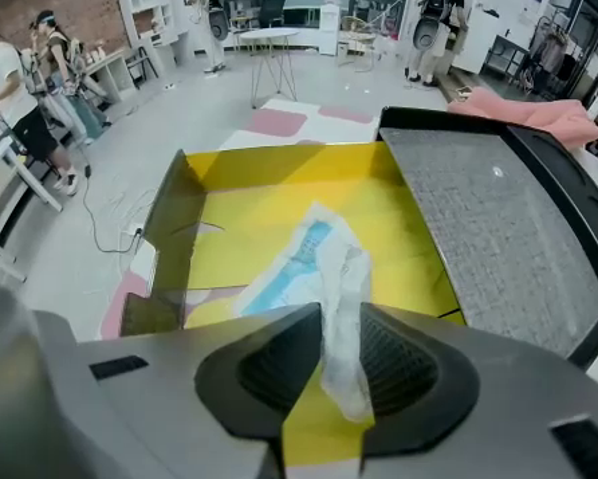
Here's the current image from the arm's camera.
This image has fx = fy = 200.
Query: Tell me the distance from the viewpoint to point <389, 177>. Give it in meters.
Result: 0.174 m
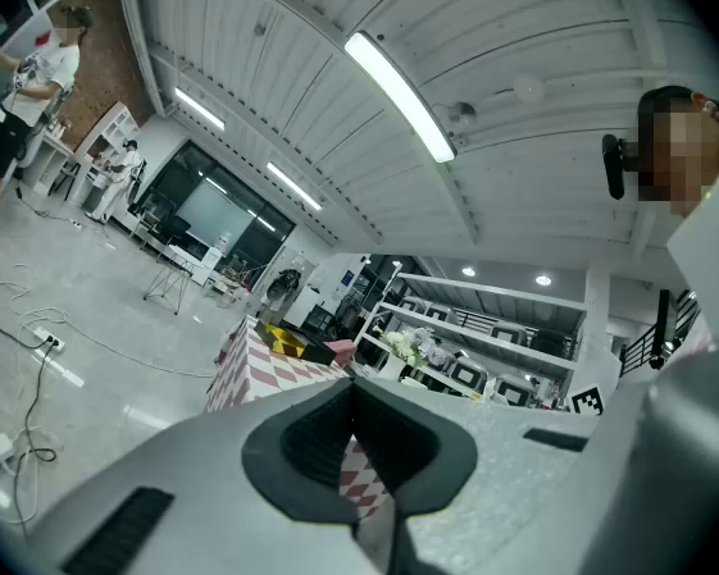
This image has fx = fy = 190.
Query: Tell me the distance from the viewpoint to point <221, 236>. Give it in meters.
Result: 3.676 m
